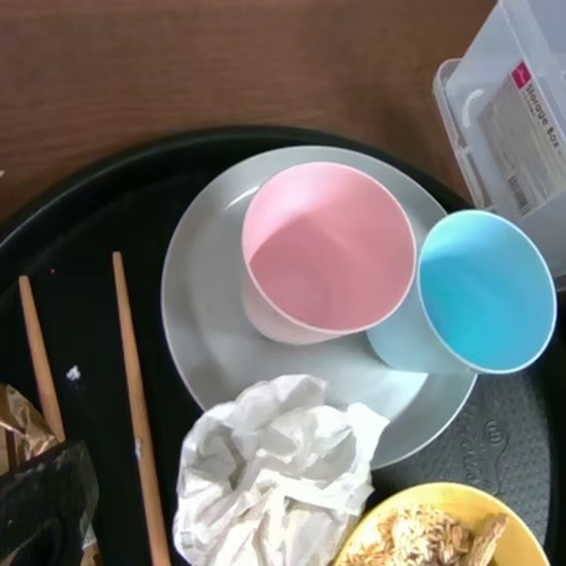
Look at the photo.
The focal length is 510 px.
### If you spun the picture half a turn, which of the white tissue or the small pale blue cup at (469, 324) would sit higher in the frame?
The white tissue

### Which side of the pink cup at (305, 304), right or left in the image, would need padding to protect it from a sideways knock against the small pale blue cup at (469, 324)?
Right

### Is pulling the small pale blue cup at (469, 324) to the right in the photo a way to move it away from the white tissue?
Yes

